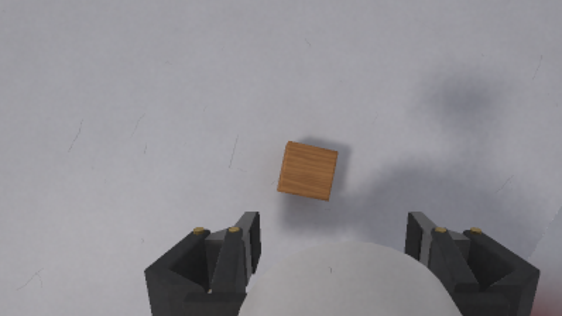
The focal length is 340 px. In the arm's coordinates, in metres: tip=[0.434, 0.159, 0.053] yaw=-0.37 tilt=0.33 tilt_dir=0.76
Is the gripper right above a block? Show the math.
Block: pixel (307, 171)
Where the gripper would land: (315, 219)
Gap right in the picture ≈ -0.009 m
Gap up in the picture ≈ 0.033 m
Picture right, in the arm's axes = (cos(yaw), sin(yaw)) = (cos(-0.37), sin(-0.37)) = (0.932, -0.362)
Picture up, in the arm's axes = (-sin(yaw), cos(yaw)) = (0.362, 0.932)
Move = gap right × picture right + gap up × picture up = -0.009 × (0.932, -0.362) + 0.033 × (0.362, 0.932) = (0.004, 0.034) m
New position = tip + move = (0.434, 0.159) + (0.004, 0.034) = (0.438, 0.193) m
Length of the move = √(0.004² + 0.034²) = 0.034 m
Lined up (within 0.02 m)? 0.034 ≥ 0.02, so no
